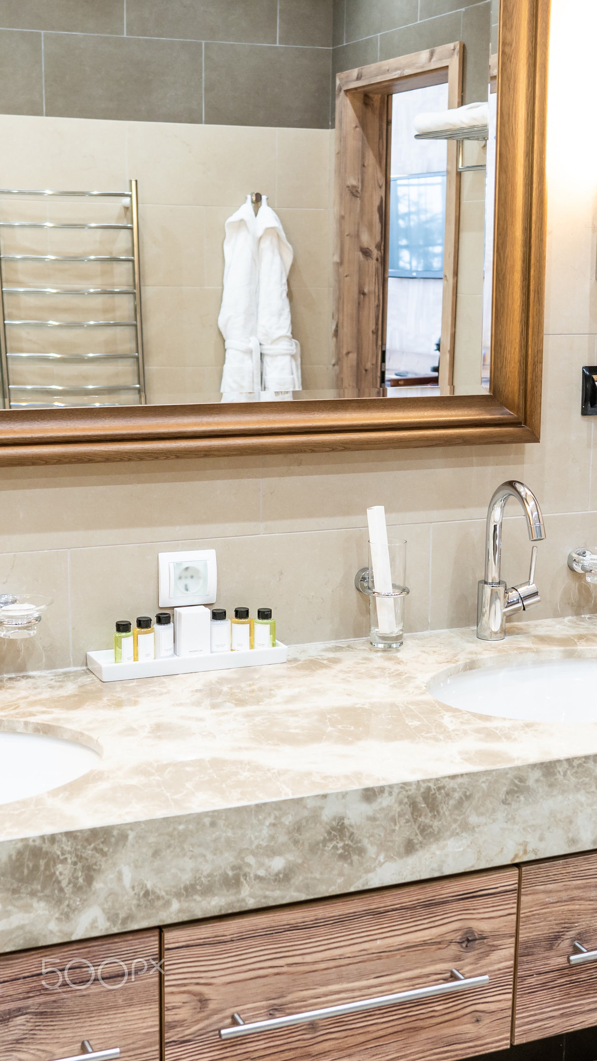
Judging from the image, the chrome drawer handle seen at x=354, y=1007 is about 1.1 ft long.
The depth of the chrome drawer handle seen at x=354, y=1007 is 6.2 ft.
